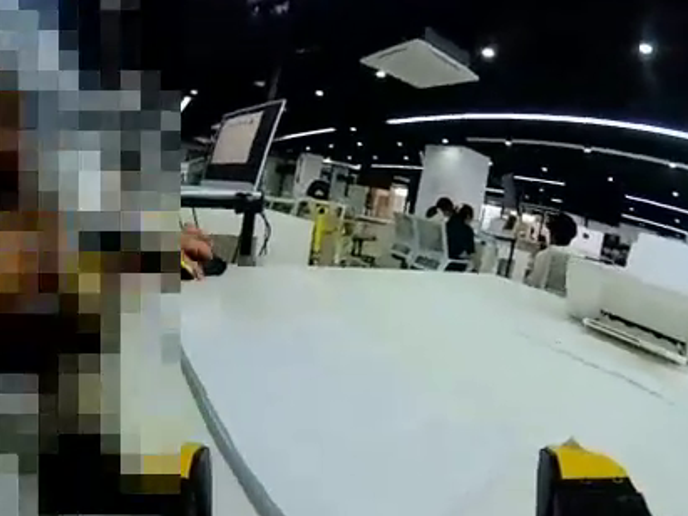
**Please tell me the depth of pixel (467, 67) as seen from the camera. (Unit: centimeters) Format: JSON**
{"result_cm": 304.9}

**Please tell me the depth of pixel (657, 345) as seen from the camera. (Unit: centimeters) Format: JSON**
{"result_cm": 46.8}

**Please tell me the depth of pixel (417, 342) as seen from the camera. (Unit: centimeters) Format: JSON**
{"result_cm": 42.6}

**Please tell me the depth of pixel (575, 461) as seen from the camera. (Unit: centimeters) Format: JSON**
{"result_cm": 7.6}

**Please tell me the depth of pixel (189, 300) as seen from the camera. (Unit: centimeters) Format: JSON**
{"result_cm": 44.0}

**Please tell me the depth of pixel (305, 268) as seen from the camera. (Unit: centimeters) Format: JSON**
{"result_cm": 77.4}

